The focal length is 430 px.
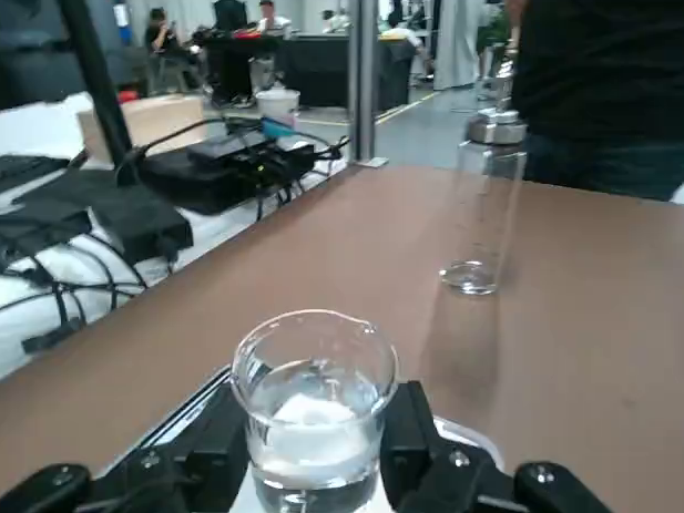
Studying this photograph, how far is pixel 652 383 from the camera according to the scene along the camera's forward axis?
12.60 inches

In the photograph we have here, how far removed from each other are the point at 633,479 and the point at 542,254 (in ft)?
0.96

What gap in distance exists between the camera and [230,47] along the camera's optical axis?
5501 millimetres

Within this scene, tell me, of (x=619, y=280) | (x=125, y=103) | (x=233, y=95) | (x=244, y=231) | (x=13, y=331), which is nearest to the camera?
(x=13, y=331)

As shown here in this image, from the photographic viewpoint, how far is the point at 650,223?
22.79 inches

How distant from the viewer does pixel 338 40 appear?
16.838 ft

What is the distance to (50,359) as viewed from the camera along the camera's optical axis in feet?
1.15

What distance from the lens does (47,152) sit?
0.96 m

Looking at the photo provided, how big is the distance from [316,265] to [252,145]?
0.30 m

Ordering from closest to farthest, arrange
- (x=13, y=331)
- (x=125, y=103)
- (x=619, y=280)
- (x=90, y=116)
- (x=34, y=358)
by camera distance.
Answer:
(x=34, y=358) → (x=13, y=331) → (x=619, y=280) → (x=90, y=116) → (x=125, y=103)

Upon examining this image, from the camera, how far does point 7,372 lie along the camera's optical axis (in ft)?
1.13

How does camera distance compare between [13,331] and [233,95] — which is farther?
[233,95]

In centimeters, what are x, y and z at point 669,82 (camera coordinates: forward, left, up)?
(65.4, -50.5, 26.9)

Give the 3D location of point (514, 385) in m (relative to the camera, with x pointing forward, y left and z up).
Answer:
(0.322, -0.132, -0.098)

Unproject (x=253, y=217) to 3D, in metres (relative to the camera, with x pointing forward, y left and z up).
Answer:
(0.630, 0.129, 0.057)

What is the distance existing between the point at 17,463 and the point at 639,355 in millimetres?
460

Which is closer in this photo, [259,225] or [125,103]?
[259,225]

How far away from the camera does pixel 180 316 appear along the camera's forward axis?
1.323 ft

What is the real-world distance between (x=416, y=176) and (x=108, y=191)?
19.29 inches

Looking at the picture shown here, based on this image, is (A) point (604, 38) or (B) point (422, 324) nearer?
(B) point (422, 324)

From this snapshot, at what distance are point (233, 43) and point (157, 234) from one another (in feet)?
18.89

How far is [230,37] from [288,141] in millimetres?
5522

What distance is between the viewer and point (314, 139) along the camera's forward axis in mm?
815
